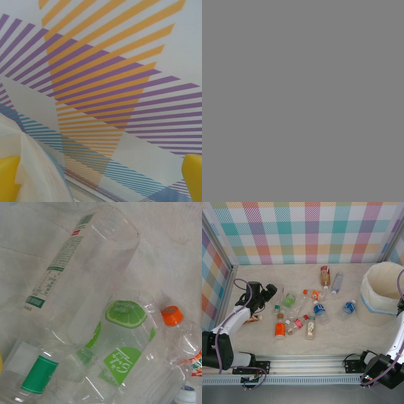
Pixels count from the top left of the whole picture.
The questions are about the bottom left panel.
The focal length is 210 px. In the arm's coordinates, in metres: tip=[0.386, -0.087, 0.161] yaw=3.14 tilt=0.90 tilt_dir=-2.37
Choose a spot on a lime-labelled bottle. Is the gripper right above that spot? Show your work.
Lime-labelled bottle: pixel (124, 350)
Going straight down, the gripper lands at: (6, 327)
Offset right in the picture ≈ 0.094 m
Offset up in the picture ≈ -0.025 m
Picture right, in the arm's axes = (cos(yaw), sin(yaw)) = (cos(3.14), sin(3.14)) = (-1.000, 0.002)
Picture up, in the arm's axes = (-sin(yaw), cos(yaw)) = (-0.002, -1.000)
Move = offset right × picture right + offset up × picture up = 0.094 × (-1.000, 0.002) + (-0.025) × (-0.002, -1.000) = (-0.094, 0.025) m
Target = tip + move = (0.386, -0.087) + (-0.094, 0.025) = (0.292, -0.062) m
Length of the move = √((-0.094)² + 0.025²) = 0.097 m
Lined up (within 0.02 m)? 0.097 ≥ 0.02, so no
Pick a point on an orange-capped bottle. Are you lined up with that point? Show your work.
Orange-capped bottle: pixel (173, 316)
Going straight down, the gripper lands at: (6, 327)
Offset right in the picture ≈ 0.225 m
Offset up in the picture ≈ -0.001 m
Picture right, in the arm's axes = (cos(yaw), sin(yaw)) = (cos(3.14), sin(3.14)) = (-1.000, 0.002)
Picture up, in the arm's axes = (-sin(yaw), cos(yaw)) = (-0.002, -1.000)
Move = offset right × picture right + offset up × picture up = 0.225 × (-1.000, 0.002) + (-0.001) × (-0.002, -1.000) = (-0.225, 0.001) m
Target = tip + move = (0.386, -0.087) + (-0.225, 0.001) = (0.161, -0.086) m
Length of the move = √((-0.225)² + 0.001²) = 0.225 m
Lined up (within 0.02 m)? 0.225 ≥ 0.02, so no
